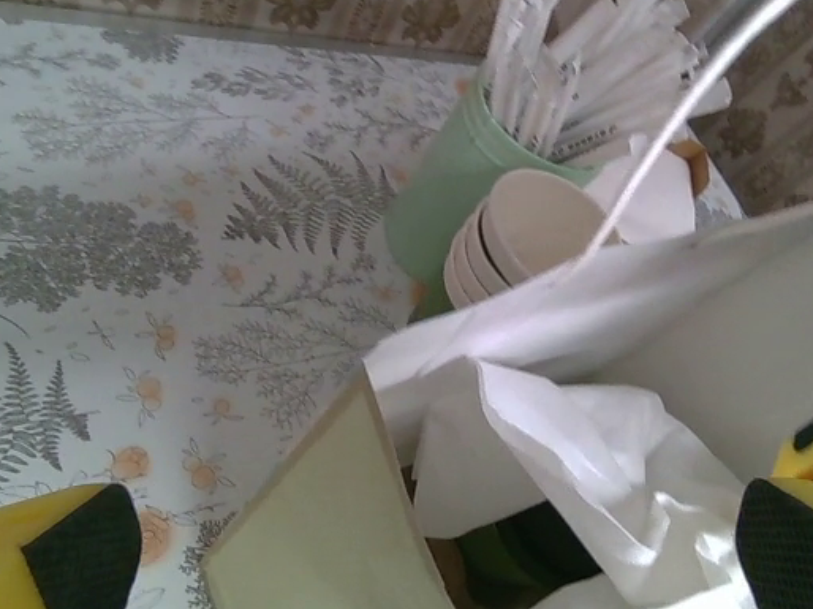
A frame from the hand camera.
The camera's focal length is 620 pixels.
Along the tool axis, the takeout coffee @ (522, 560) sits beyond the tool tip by 12.8cm.
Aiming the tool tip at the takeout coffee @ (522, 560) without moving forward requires 4.3cm right and 16.5cm down.
